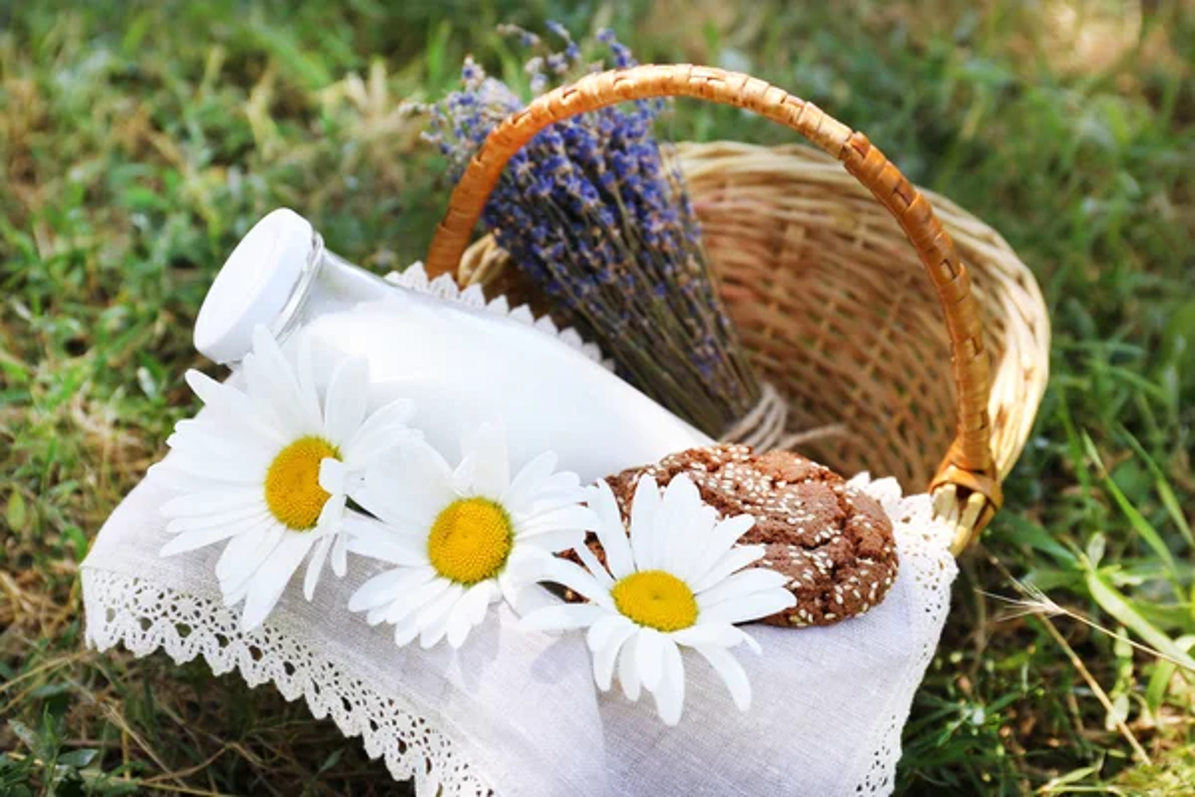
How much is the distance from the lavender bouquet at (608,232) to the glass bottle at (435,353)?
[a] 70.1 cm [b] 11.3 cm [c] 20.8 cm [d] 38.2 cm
[b]
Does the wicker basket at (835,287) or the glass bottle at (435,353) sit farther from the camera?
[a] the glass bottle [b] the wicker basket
[b]
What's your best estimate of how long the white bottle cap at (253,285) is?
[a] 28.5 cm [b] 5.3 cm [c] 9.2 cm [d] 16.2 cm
[b]
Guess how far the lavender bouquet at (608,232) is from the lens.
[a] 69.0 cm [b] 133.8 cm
[a]
